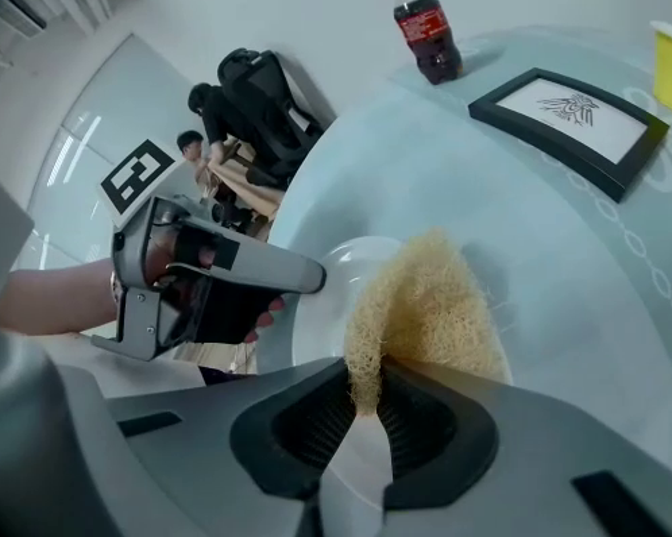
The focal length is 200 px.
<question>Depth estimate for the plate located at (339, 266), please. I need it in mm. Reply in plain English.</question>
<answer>Seen from the camera, the plate located at (339, 266) lies at a depth of 157 mm.</answer>
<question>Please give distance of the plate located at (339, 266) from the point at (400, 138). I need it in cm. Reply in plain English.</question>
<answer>Straight-line distance, the plate located at (339, 266) to the point at (400, 138): 16.3 cm.</answer>
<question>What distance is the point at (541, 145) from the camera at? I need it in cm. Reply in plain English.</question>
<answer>Looking through the camera, the point at (541, 145) is about 8.9 cm away.</answer>
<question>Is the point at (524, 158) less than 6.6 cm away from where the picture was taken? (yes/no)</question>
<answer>No</answer>
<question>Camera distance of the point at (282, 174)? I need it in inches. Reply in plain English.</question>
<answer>From where the picture was taken, the point at (282, 174) is about 52.2 in away.</answer>
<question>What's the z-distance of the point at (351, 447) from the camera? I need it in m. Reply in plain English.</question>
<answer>From the lens, the point at (351, 447) is about 0.115 m away.</answer>
